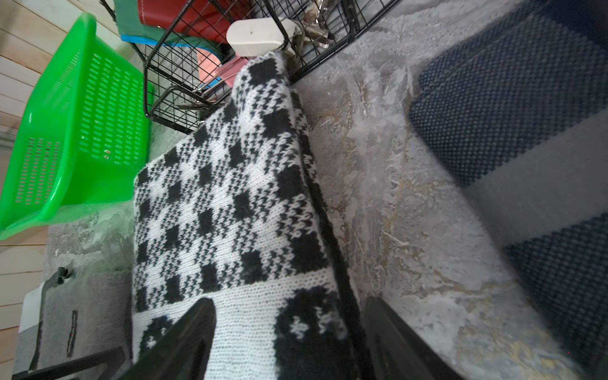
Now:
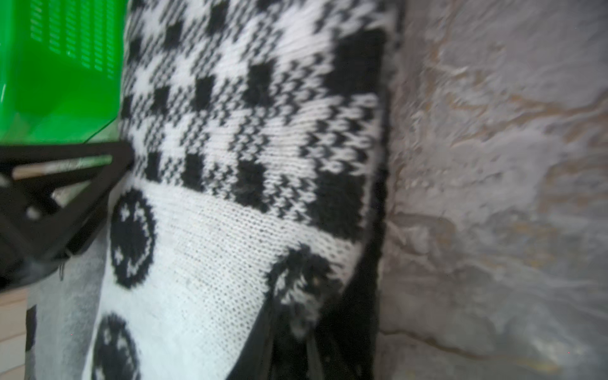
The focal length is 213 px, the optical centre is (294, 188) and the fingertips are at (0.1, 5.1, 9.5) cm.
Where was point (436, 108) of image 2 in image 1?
[390, 265]
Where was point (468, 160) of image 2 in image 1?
[412, 310]
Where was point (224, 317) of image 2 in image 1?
out of view
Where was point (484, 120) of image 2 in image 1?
[420, 283]
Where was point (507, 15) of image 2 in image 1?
[429, 215]
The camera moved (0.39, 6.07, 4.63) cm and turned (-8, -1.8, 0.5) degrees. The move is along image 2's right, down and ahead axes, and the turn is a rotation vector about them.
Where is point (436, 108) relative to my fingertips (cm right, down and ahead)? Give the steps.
Same point in image 1: (390, 265)
Lens distortion: small, but non-square pixels can throw off triangulation
Estimated depth ~ 9.6 cm
Right of the camera ~ 6.4 cm
Down from the camera ~ -3.4 cm
From the fingertips = (right, down, depth) - fingertips = (6.4, -3.4, 9.6) - (0.1, 5.1, 9.5) = (6.3, -8.5, 0.1) cm
Between the fingers? no
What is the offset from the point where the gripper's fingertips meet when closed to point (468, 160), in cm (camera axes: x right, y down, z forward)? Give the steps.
Same point in image 1: (412, 310)
Lens distortion: small, but non-square pixels can throw off triangulation
Estimated depth ~ 8.8 cm
Right of the camera = (x - centre x) * depth / focal length = (468 - 294) * 8.8 / 213 = 7.2 cm
Down from the camera = (y - centre y) * depth / focal length = (160 - 188) * 8.8 / 213 = -1.2 cm
From the fingertips = (right, down, depth) - fingertips = (7.2, -1.2, 8.8) - (0.1, 5.1, 9.5) = (7.1, -6.3, -0.7) cm
Between the fingers? no
